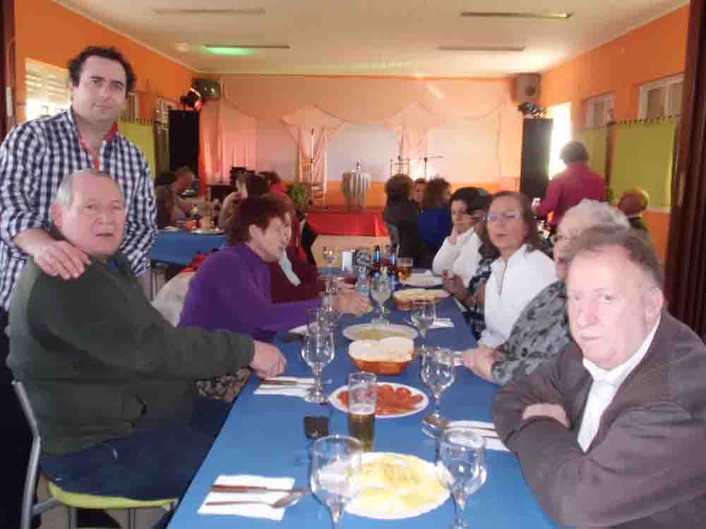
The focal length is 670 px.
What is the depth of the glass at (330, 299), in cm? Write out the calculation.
Edges: (331, 276), (333, 328)
Physical span: about 18.7 cm
Apparent span = sqrt((333 - 331)^2 + (328 - 276)^2) = 52 px
Depth = focal length * physical span / apparent span = 670 * 18.7 / 52 = 240.9 cm
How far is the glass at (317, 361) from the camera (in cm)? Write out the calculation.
Edges: (322, 326), (308, 401)
Physical span: about 19.7 cm
Apparent span = sqrt((322 - 308)^2 + (401 - 326)^2) = 76 px
Depth = focal length * physical span / apparent span = 670 * 19.7 / 76 = 173.7 cm
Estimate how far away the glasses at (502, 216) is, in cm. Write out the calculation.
Edges: (485, 218), (519, 214)
Physical span: about 13.3 cm
Apparent span = sqrt((519 - 485)^2 + (218 - 214)^2) = 34 px
Depth = focal length * physical span / apparent span = 670 * 13.3 / 34 = 262.1 cm
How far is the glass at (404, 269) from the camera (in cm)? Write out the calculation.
Edges: (404, 257), (404, 280)
Physical span: about 11.4 cm
Apparent span = 280 - 257 = 23 px
Depth = focal length * physical span / apparent span = 670 * 11.4 / 23 = 332.1 cm
